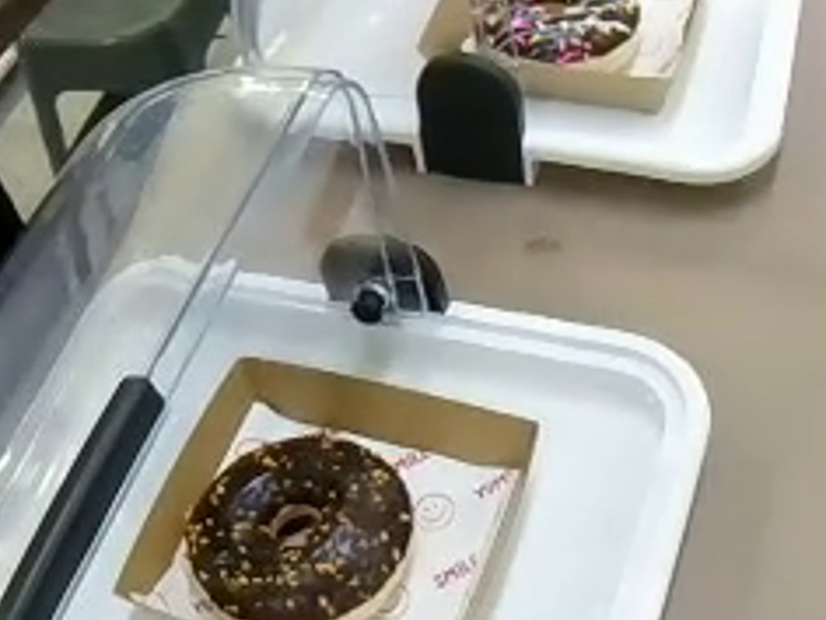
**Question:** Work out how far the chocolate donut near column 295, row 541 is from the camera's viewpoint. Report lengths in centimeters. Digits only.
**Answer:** 50.7

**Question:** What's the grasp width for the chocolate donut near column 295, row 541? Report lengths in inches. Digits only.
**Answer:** 3.7

